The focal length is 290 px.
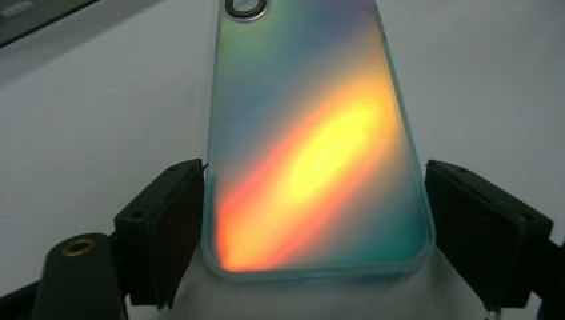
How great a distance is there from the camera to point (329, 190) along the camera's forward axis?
9.1cm

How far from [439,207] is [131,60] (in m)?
0.14

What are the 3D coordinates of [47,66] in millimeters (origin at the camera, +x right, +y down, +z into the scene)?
(-110, -44, 134)

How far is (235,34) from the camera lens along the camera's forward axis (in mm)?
128

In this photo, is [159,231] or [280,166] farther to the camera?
[280,166]

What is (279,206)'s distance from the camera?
89mm

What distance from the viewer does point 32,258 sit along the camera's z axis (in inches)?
3.84

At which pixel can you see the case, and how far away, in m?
[313, 120], 0.102 m

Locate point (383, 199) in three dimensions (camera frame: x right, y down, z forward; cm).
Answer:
(3.1, 1.2, 8.9)

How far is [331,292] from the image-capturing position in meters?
0.08

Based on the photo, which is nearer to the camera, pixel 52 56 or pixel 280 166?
pixel 280 166

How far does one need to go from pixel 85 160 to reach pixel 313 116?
9.1cm

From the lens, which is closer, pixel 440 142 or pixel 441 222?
pixel 441 222

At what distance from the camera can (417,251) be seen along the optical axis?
0.271ft

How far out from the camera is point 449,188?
3.05 inches

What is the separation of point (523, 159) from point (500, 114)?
2.2 centimetres

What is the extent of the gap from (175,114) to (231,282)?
75 mm

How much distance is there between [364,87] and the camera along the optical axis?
0.358ft
